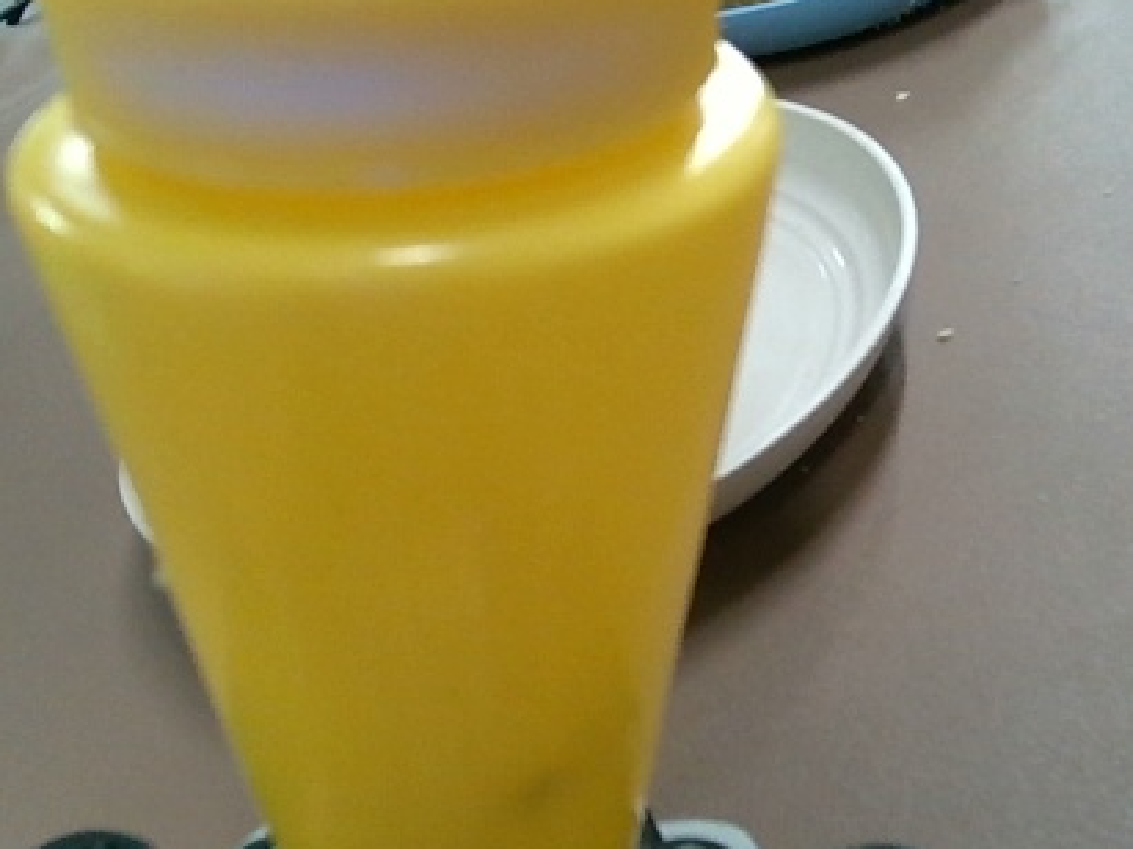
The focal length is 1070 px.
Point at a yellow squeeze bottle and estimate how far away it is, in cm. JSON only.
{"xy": [390, 188], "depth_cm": 5.4}
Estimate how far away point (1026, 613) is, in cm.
17.8
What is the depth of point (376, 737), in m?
0.07
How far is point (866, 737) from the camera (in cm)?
16.9
